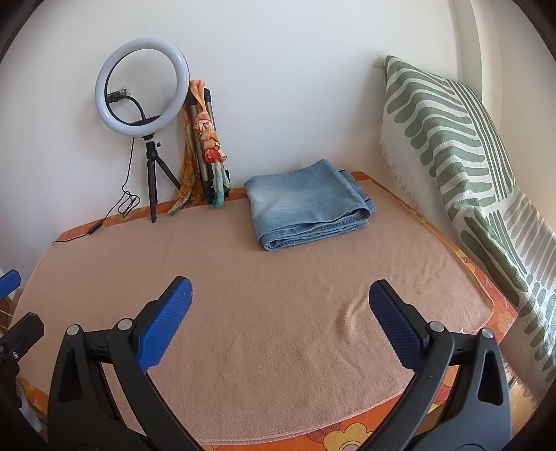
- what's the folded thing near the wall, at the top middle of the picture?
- folded blue denim
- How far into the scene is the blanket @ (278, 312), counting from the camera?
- About 283 mm
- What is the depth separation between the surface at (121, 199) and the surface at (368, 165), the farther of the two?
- About 160 mm
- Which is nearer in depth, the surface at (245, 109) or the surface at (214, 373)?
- The surface at (214, 373)
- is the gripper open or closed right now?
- the gripper is open.
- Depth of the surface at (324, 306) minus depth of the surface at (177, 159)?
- About -262 mm
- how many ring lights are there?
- just one
